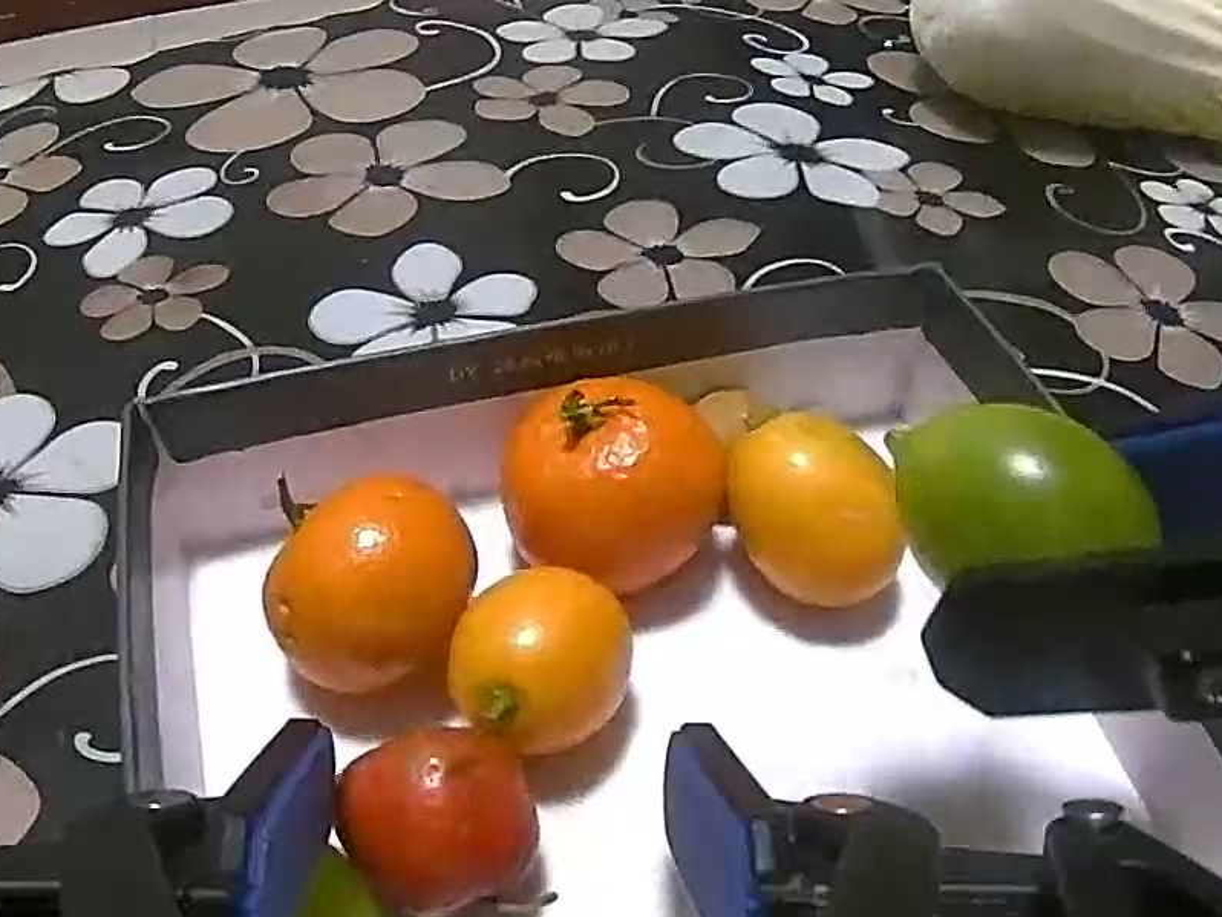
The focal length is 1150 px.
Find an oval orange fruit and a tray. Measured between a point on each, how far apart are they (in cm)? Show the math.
Oval orange fruit: at (538, 662), depth ≈ 18.1 cm
Tray: at (259, 444), depth ≈ 22.2 cm
Offset in the image plane ≈ 6.5 cm
Depth offset = 22.2 - 18.1 = 4.1 cm
Straight-line distance = sqrt(offset in the image plane^2 + depth offset^2) = sqrt(6.5^2 + 4.1^2) = 7.7 cm
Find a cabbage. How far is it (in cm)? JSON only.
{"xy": [1114, 31], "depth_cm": 33.6}
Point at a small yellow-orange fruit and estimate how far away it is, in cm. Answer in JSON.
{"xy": [815, 512], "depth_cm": 20.3}
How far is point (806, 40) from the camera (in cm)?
42.7
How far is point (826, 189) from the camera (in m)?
0.339
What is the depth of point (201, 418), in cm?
21.6
